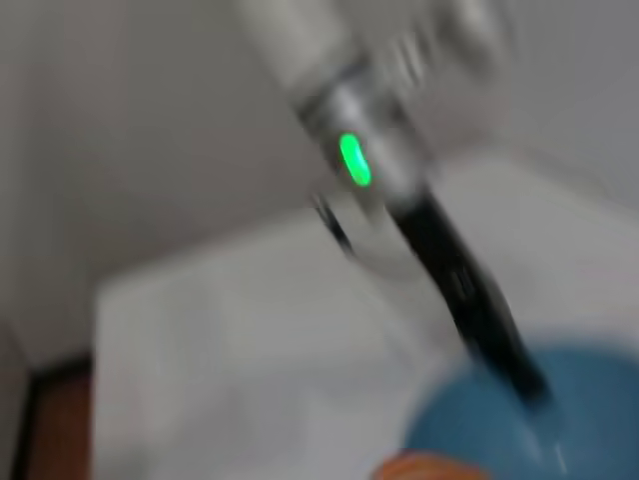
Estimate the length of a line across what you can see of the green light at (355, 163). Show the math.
Physical size ≈ 3.3 cm
Opposite edges: (344, 133), (365, 186)
Size in the image = sqrt((365 - 344)^2 + (186 - 133)^2) = 57 px
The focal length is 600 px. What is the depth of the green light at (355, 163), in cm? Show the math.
Distance from the camera = focal length * physical size / size in the image = 600 * 3.3 / 57 = 34.7 cm
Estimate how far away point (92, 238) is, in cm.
129.9
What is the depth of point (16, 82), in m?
1.112
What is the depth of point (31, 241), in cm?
129.2
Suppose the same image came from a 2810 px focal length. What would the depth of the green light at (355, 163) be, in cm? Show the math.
Distance from the camera = focal length * physical size / size in the image = 2810 * 3.3 / 57 = 162.7 cm
